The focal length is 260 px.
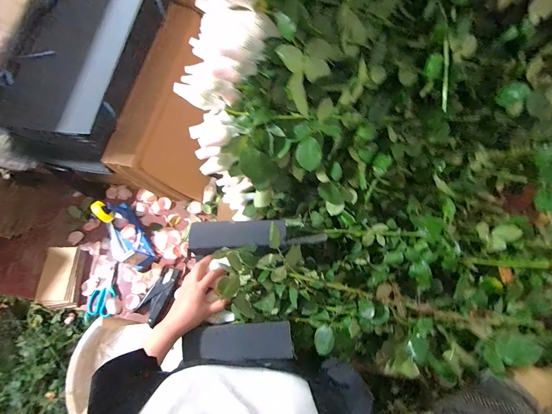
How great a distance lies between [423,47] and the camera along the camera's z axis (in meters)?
0.434

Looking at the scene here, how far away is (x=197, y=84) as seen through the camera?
431 mm

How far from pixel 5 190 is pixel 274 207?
0.728m

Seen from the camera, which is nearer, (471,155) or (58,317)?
(471,155)

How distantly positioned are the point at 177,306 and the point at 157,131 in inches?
16.77

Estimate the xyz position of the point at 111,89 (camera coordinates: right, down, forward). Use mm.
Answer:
(-404, -289, 648)

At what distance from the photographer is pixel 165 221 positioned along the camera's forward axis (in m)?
0.775

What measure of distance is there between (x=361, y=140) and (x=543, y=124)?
1.412 ft

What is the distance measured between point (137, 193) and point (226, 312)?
1.559 feet

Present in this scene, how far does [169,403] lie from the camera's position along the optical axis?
258 millimetres

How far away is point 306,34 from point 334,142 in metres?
0.178

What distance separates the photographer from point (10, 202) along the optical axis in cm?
73.3

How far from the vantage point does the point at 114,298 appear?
2.312 feet

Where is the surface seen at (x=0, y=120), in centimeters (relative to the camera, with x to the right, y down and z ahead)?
(-61.7, -19.3, 59.1)

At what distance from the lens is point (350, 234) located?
0.654 metres

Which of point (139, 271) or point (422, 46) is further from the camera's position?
point (139, 271)

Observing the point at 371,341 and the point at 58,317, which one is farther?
the point at 58,317

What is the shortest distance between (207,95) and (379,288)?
1.569 feet

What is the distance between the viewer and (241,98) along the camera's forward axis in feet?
1.519

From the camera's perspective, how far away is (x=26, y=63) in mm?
573

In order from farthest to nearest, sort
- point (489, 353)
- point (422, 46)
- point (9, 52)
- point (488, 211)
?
point (488, 211) → point (9, 52) → point (489, 353) → point (422, 46)

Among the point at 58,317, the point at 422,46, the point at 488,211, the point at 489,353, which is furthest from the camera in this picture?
the point at 58,317

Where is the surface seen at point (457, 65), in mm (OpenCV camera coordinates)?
(304, -238, 442)
